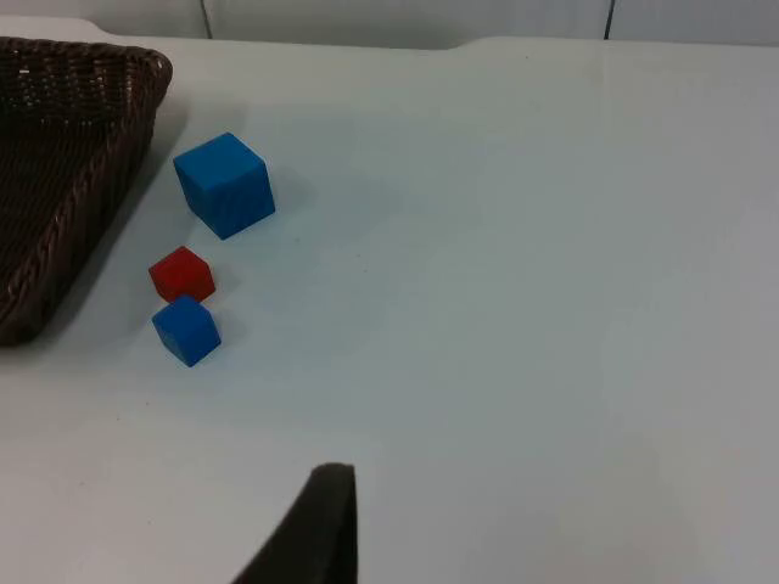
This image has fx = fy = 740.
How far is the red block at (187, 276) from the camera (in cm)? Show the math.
Real size ≈ 4.1 cm
Edges: (159, 295), (207, 263)
Apparent size = √((207 − 159)² + (295 − 263)²) = 58 px
Distance from the camera = focal length × real size / apparent size = 740 × 4.1 / 58 = 52.3 cm
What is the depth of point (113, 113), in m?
0.63
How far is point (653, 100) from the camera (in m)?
0.66
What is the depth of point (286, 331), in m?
0.50
